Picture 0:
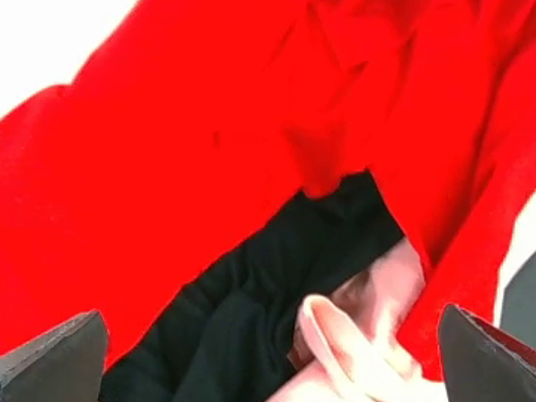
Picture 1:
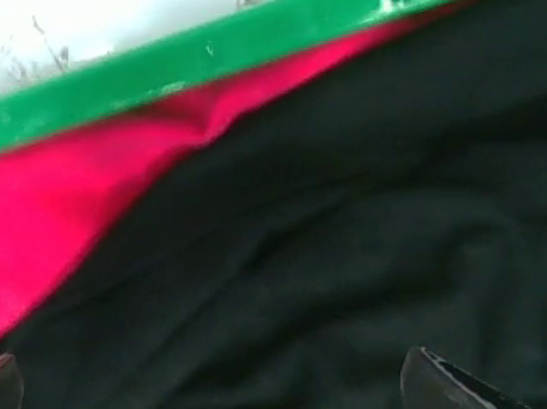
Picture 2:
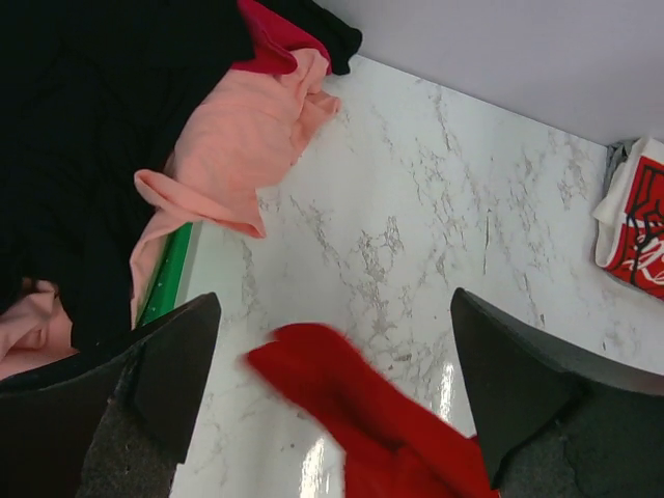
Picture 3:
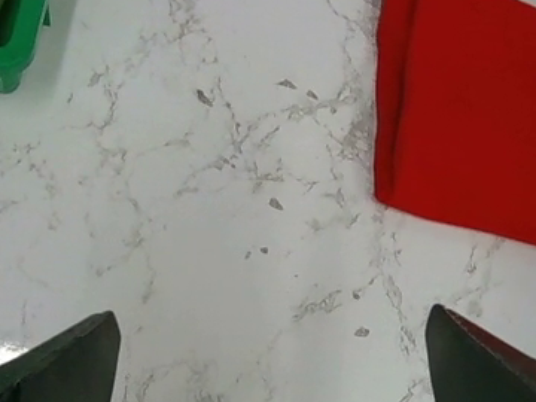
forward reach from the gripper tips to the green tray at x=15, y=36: 20.2 cm
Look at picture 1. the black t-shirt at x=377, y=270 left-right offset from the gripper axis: right by 4.6 cm
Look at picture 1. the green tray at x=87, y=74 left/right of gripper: left
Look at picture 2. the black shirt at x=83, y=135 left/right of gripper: left
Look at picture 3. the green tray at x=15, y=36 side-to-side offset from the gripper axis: left by 13.5 cm
